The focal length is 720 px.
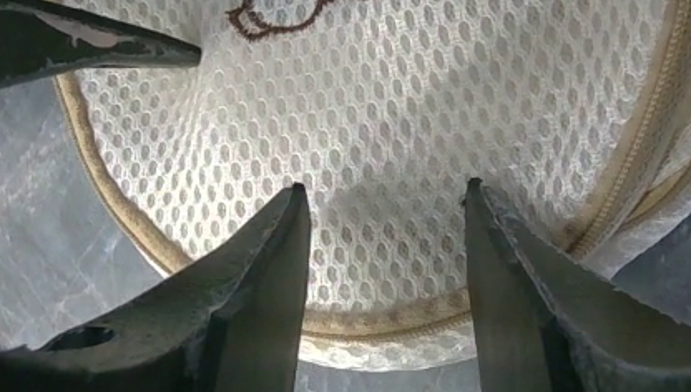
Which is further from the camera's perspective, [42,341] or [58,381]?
[42,341]

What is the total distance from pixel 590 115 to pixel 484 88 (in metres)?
0.022

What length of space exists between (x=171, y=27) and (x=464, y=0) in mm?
78

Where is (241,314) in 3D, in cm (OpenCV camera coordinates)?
(-1.2, 1.3, 8.6)

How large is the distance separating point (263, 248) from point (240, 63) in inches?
2.92

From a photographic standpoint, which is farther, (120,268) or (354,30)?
(120,268)

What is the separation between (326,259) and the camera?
165 mm

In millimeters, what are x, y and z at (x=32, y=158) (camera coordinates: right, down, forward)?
(-97, -12, 231)

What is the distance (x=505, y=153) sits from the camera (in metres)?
0.142

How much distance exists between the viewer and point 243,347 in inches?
3.36

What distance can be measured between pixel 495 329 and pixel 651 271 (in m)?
0.052

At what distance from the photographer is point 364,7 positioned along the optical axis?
0.497ft

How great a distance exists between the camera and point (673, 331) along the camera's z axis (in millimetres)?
75

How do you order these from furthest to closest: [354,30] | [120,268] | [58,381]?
[120,268]
[354,30]
[58,381]

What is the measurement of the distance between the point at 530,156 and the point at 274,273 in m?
0.060

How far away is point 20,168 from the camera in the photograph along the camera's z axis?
23.4 centimetres

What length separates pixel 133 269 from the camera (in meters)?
0.212

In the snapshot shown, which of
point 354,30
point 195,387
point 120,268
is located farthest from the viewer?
point 120,268

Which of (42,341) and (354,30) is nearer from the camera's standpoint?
(354,30)

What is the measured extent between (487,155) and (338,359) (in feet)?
0.197

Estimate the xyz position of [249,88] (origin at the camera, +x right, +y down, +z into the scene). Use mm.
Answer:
(-22, -26, 170)

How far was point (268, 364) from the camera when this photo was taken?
99 millimetres

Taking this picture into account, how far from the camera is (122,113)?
191mm
